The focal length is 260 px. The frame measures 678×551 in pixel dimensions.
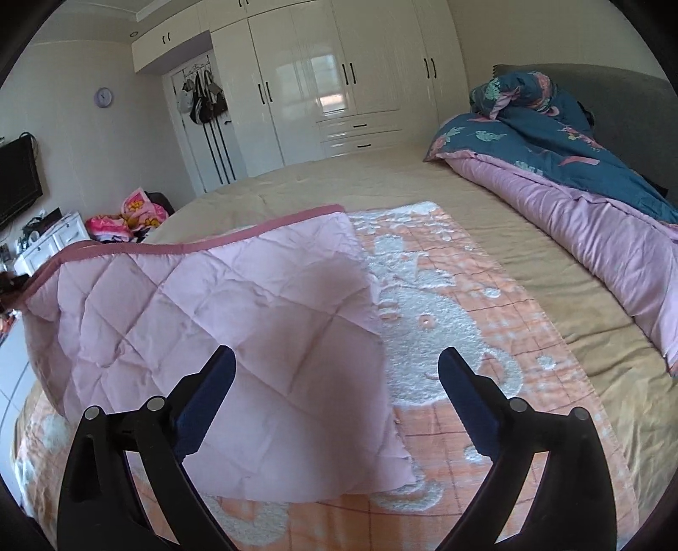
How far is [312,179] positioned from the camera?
1086mm

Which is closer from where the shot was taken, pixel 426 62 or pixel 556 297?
pixel 556 297

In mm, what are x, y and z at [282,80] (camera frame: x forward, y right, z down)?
(1867, -515, -1844)

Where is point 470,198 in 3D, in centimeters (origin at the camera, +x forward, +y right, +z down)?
(63.1, 37.0, -22.1)

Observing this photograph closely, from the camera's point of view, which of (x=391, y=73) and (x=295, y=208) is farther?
(x=391, y=73)

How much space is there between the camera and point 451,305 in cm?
32.3

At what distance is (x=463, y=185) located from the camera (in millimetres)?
729

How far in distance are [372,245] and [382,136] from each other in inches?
86.64

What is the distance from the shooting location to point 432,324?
0.305 meters

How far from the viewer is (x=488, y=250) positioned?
0.415m

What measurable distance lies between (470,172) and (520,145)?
0.664ft

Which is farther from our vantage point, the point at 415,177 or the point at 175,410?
the point at 415,177

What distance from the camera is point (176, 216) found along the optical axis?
1.150 m

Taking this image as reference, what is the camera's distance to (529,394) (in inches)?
7.38

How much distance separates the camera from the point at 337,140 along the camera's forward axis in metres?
2.253

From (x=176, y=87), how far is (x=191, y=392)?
12.218ft

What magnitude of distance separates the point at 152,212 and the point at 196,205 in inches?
38.21

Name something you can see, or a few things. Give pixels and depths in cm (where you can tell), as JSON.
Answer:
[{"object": "rolled teal-and-pink duvet", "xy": [572, 178]}, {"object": "white wardrobe", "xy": [339, 84], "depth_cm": 191.8}]
